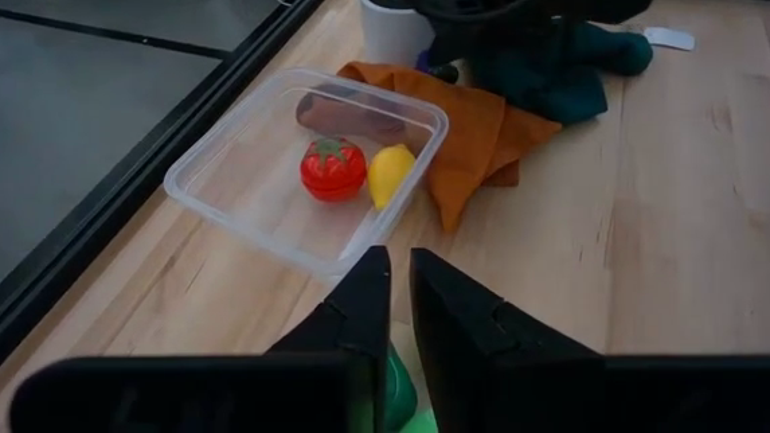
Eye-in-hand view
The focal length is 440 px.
Input: Are the gripper and the red toy tomato at column 335, row 162 aligned to within 30 mm?
A) Yes B) No
Output: B
Input: I need the approach-axis distance from the fingertips to the orange cloth at column 496, row 132.
A) 253 mm B) 445 mm
Output: A
Input: For the orange cloth at column 496, row 132, what's the left/right correction for the gripper?
A) 99 mm left B) 99 mm right
Output: B
Input: Would a 160 mm advance of the TCP along its approach vector fall short of the red toy tomato at column 335, row 162?
A) No B) Yes
Output: B
